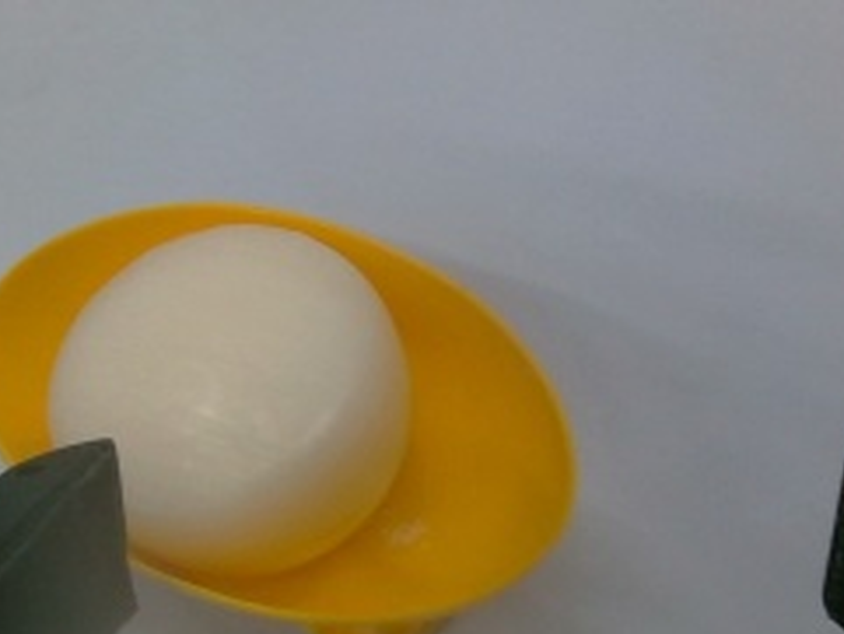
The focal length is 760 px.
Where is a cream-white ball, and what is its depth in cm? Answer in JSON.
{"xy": [232, 362], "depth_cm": 13.3}
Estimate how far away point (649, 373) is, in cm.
19.0
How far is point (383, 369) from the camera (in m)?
0.141
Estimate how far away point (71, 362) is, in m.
0.143
